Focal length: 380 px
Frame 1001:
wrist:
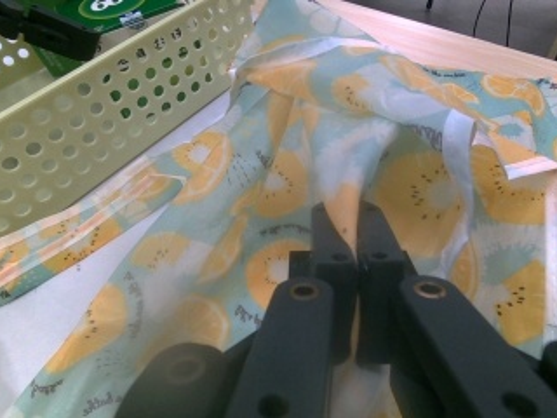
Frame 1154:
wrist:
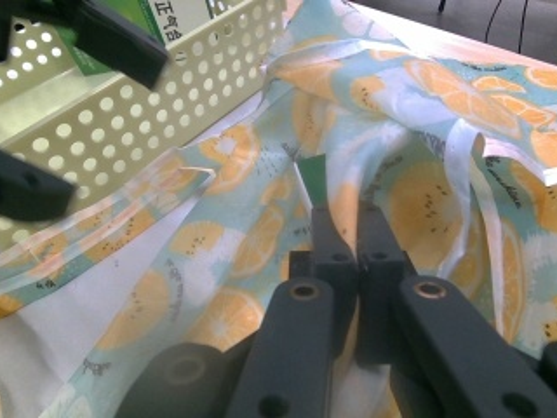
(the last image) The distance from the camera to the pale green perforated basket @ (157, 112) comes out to 11 inches.
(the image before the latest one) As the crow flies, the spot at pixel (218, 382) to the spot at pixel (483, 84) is 12 inches.
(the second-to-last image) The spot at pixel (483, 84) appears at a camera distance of 11 inches.
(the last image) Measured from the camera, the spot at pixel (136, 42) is 7 inches away.
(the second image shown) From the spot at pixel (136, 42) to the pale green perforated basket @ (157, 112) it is 4 inches.
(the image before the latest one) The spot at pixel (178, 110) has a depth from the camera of 12 inches.
